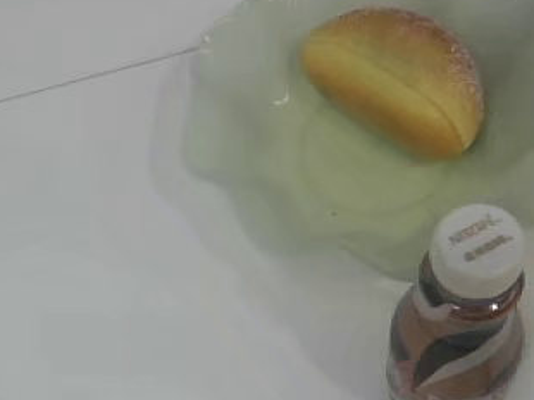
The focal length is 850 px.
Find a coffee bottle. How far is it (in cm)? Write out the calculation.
Location: (459, 337)
Opposite edges: (394, 312), (521, 326)
Apparent span = sqrt((521 - 394)**2 + (326 - 312)**2) = 128 px
True span ~ 5.2 cm
Depth = focal length * true span / apparent span = 850 * 5.2 / 128 = 34.5 cm
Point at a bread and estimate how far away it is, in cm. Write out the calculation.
Location: (390, 66)
Opposite edges: (322, 24), (481, 122)
Apparent span = sqrt((481 - 322)**2 + (122 - 24)**2) = 187 px
True span ~ 10.9 cm
Depth = focal length * true span / apparent span = 850 * 10.9 / 187 = 49.5 cm
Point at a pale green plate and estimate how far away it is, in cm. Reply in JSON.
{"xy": [312, 178], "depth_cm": 50.9}
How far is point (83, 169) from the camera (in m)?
0.543
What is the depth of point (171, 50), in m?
0.576
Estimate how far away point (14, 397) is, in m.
0.479
